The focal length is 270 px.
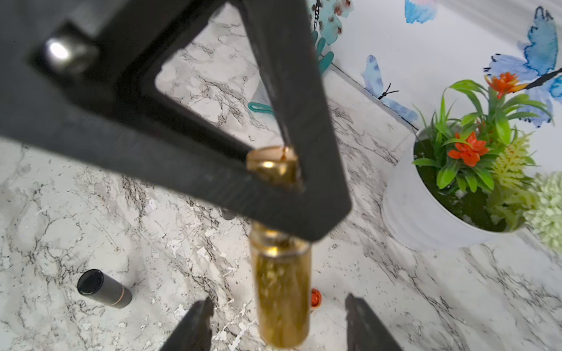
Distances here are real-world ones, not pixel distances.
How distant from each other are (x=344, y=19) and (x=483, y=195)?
0.367 m

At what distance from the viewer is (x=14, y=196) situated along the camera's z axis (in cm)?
31.3

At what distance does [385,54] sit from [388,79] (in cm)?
4.2

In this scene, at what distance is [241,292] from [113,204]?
0.187 meters

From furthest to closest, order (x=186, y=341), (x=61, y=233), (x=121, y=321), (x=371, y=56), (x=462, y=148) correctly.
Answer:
(x=371, y=56) → (x=61, y=233) → (x=121, y=321) → (x=462, y=148) → (x=186, y=341)

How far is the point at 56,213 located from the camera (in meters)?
0.312

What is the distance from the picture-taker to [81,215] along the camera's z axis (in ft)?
1.036

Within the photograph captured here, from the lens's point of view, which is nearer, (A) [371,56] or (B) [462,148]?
(B) [462,148]

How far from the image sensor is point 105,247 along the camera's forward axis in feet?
0.996

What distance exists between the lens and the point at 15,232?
295mm

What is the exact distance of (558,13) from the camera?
0.313 metres

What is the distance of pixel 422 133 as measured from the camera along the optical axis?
0.305 meters

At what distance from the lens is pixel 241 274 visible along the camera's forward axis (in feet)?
1.031

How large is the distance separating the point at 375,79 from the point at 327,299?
15.27 inches

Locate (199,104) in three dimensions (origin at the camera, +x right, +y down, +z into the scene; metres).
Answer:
(-0.132, -0.108, 0.428)

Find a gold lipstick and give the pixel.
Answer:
(280, 291)

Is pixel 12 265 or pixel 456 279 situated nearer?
pixel 12 265

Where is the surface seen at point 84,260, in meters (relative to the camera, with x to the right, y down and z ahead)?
(-0.216, 0.087, 0.294)
